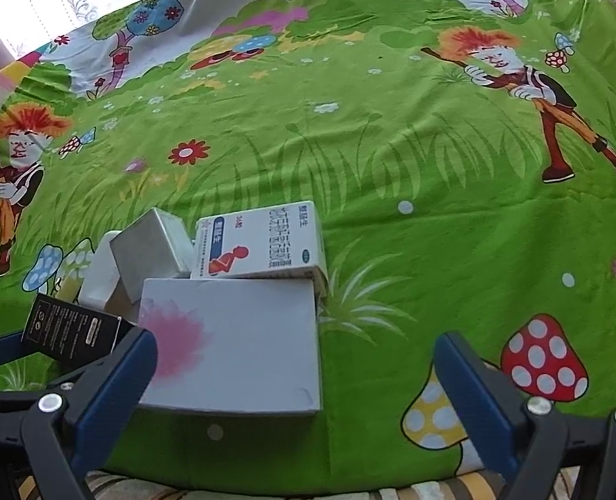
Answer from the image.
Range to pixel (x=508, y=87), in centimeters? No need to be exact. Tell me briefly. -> 27 cm.
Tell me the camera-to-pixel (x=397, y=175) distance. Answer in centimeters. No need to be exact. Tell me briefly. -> Estimated at 23 cm.
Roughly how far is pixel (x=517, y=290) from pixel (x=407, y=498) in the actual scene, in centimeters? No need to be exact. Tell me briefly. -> 13 cm or so.
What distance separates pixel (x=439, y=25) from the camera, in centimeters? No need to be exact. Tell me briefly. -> Its depth is about 34 cm.
